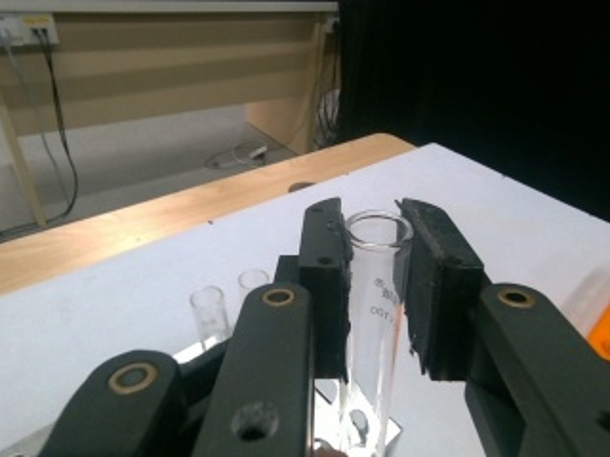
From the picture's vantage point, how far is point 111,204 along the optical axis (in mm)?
1661

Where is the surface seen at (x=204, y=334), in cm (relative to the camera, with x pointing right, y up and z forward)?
(-4.9, -5.2, 20.7)

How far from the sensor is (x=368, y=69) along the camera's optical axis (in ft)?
4.716

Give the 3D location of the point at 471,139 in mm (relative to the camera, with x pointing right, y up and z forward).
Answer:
(535, 284, 1293)

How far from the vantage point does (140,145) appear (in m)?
2.107

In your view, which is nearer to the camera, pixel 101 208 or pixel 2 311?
pixel 2 311

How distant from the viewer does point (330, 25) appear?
5.743ft

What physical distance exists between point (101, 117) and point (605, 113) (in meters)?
1.533

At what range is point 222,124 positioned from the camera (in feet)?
7.853

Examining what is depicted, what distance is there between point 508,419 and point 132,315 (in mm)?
314

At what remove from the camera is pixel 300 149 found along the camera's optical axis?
2.069m

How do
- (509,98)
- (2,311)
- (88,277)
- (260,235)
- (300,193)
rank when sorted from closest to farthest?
(2,311) < (88,277) < (260,235) < (300,193) < (509,98)

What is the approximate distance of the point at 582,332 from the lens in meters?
0.342

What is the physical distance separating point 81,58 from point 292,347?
156.7 cm

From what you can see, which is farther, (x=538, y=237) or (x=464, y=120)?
(x=464, y=120)

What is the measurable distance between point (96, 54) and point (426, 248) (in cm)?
156.2

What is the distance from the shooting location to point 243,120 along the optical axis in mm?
2469
